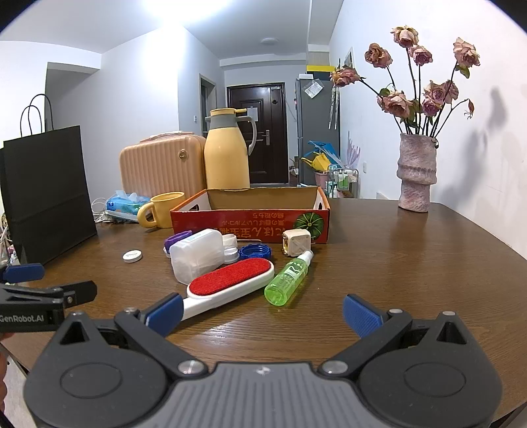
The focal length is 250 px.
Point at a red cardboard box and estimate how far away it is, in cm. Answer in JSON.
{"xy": [260, 213], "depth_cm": 46.4}
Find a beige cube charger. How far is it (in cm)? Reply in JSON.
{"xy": [297, 239], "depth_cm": 42.3}
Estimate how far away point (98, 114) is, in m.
2.632
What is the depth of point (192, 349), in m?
0.241
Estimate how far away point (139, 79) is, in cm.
242.2
